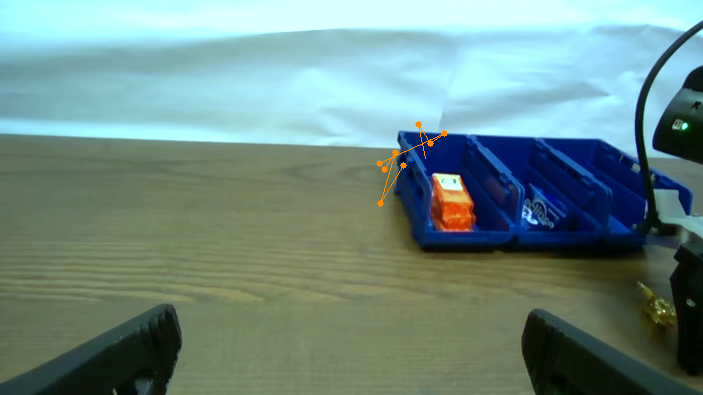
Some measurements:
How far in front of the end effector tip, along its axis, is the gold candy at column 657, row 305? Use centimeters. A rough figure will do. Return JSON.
{"answer_cm": 20}
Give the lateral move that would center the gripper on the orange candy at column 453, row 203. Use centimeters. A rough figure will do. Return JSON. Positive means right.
{"right_cm": 11}
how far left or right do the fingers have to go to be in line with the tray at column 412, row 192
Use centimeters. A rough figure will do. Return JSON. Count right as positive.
{"right_cm": 6}
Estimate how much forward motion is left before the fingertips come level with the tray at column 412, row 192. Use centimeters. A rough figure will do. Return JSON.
{"answer_cm": 31}
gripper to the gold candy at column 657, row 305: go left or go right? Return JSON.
{"answer": "right"}
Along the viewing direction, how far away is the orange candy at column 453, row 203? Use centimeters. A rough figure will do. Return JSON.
{"answer_cm": 41}
